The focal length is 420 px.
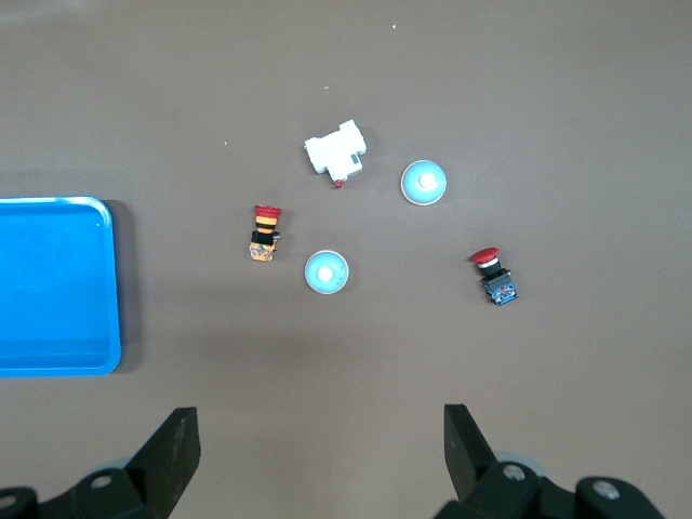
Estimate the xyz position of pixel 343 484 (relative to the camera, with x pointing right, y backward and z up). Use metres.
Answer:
(-0.008, -0.651, -0.350)

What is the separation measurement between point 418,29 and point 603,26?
0.855ft

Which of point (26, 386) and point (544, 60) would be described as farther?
point (26, 386)

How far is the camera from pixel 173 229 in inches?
24.56

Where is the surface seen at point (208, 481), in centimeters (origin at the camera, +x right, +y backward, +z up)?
(-22.2, -65.7, -34.9)

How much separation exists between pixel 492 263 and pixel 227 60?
0.480 metres

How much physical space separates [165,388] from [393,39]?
0.623 m

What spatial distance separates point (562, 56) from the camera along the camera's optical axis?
23.25 inches

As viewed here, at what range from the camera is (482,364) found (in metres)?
0.630

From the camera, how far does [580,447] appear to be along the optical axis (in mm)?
636

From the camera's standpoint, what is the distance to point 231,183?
61.6 cm

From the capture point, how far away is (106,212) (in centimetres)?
59.1

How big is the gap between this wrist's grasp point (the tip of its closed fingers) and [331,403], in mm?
503

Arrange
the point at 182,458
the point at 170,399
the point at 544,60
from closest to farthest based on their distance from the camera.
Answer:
the point at 182,458 < the point at 544,60 < the point at 170,399

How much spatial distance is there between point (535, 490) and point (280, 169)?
567mm

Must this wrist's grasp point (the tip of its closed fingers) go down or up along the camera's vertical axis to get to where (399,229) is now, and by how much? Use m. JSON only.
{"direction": "up", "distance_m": 0.106}

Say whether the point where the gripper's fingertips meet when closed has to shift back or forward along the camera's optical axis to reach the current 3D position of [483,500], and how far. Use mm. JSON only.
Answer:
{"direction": "back", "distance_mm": 71}

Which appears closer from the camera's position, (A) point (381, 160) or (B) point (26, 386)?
(A) point (381, 160)

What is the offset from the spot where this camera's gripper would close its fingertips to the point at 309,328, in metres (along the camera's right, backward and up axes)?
(-0.047, -0.468, -0.041)

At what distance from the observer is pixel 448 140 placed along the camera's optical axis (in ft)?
1.983

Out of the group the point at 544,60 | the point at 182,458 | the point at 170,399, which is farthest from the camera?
the point at 170,399

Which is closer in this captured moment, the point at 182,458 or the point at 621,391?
the point at 182,458

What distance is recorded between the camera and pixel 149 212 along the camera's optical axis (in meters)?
0.622

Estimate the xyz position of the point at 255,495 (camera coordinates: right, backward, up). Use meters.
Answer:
(-0.147, -0.657, -0.371)

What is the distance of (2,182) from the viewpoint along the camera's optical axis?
623 mm

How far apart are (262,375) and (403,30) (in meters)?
0.549

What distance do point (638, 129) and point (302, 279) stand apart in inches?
20.98
